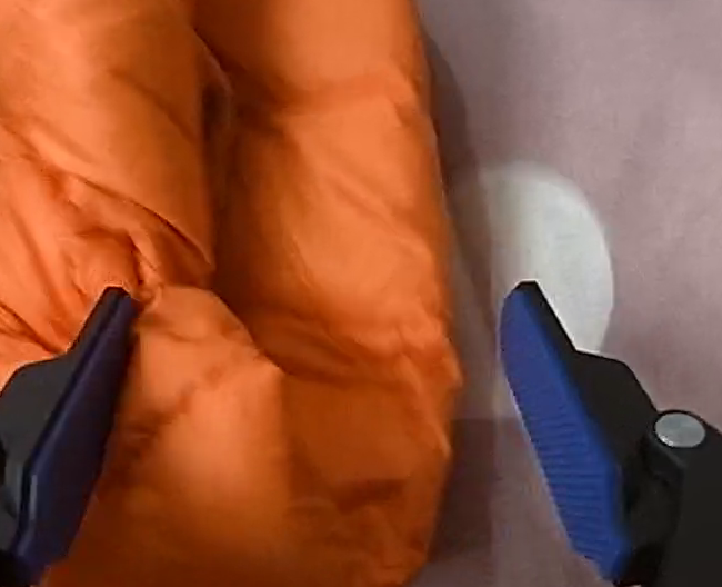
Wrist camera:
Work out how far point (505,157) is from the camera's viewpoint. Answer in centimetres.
19.2
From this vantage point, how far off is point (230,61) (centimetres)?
16.1
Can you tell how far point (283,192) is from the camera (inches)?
5.8
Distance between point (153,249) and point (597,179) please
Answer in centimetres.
12.1
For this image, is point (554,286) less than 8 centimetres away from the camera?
no
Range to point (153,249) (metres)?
0.123
